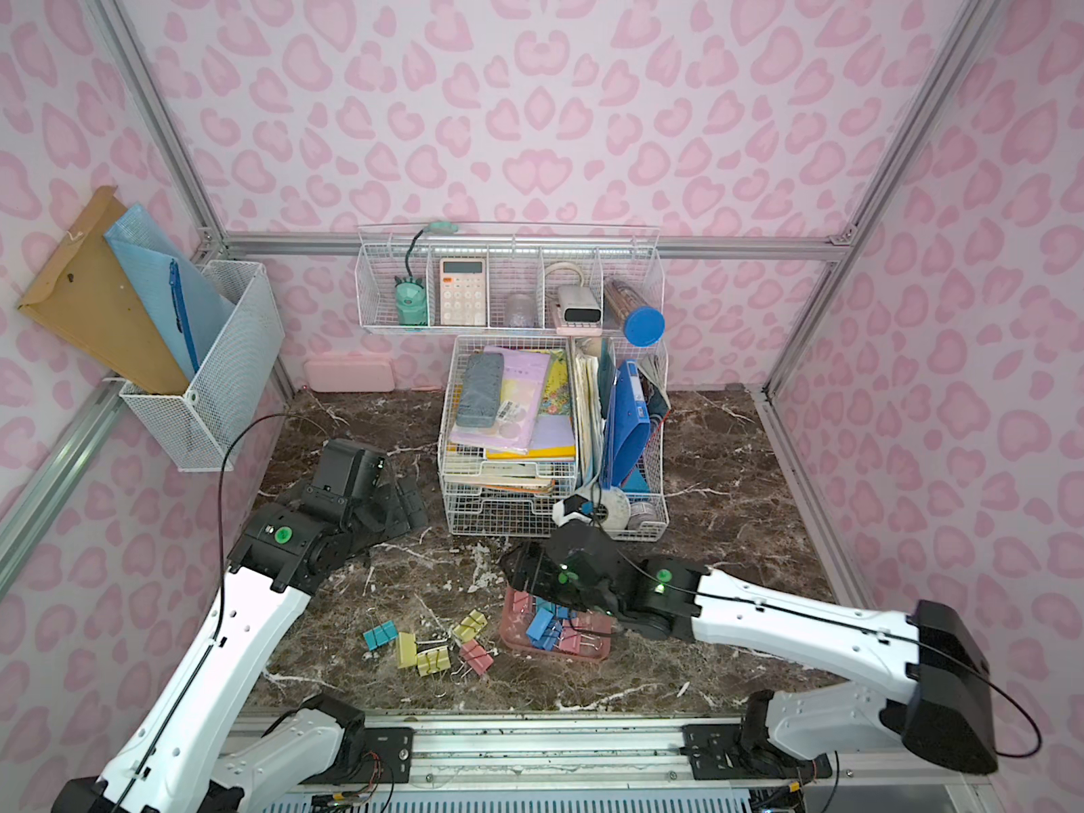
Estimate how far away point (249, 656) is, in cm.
41.5
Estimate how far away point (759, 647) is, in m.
0.497
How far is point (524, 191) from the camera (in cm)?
91.5
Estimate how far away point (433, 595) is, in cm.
91.2
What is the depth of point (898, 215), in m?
0.871
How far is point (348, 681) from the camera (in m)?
0.818
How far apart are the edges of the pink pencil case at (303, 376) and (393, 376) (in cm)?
21.6
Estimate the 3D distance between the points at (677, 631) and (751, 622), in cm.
7.8
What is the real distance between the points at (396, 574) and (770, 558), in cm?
70.1
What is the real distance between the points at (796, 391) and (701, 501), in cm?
40.2
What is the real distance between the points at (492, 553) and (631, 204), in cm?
69.8
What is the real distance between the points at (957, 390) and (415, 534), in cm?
92.9
